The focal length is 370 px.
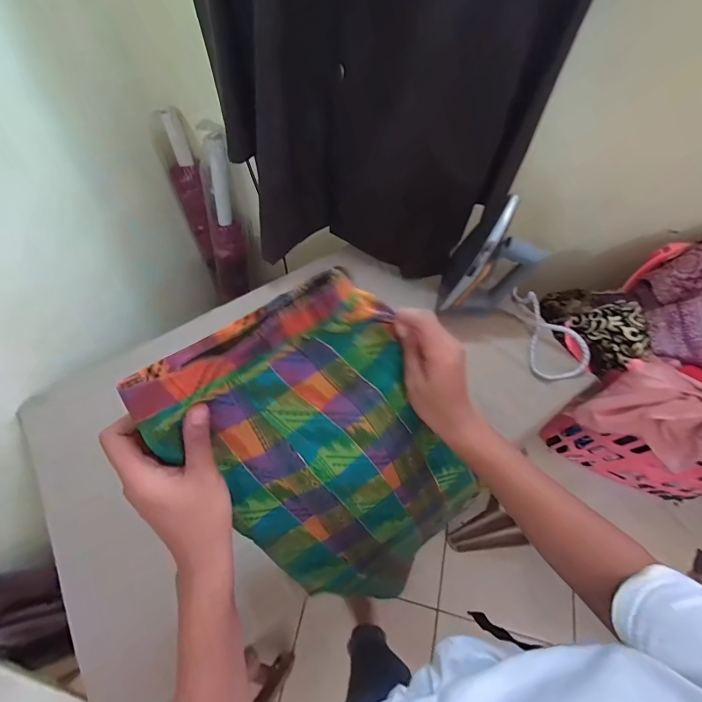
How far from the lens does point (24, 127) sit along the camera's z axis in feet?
1.662

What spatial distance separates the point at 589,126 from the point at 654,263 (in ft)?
0.917

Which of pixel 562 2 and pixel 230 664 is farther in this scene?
pixel 562 2

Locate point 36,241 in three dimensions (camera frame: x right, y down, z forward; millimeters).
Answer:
(-479, -167, 560)

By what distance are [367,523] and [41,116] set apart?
0.699 m

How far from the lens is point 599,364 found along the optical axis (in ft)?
2.091

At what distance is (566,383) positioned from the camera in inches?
22.83

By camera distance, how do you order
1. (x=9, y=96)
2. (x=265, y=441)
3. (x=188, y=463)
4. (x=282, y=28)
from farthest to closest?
(x=9, y=96) → (x=282, y=28) → (x=265, y=441) → (x=188, y=463)

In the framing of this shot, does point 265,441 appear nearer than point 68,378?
Yes

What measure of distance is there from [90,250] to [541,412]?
79.7 centimetres

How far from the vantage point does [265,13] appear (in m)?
0.405

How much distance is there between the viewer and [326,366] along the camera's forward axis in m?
0.310

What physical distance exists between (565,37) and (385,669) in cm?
102.5

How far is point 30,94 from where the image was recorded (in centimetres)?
49.8

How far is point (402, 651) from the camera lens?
3.409 ft

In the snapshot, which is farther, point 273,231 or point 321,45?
point 273,231

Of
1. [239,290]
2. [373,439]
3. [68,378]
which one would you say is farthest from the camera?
[239,290]

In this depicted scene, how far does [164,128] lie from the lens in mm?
708

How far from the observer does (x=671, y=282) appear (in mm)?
640

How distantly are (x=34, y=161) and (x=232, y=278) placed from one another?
1.522 feet

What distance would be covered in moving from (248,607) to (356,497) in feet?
3.209

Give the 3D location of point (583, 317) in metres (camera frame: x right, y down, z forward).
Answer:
(0.385, -0.055, 0.608)

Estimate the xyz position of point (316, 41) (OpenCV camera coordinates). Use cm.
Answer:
(-4.1, -37.3, 44.3)
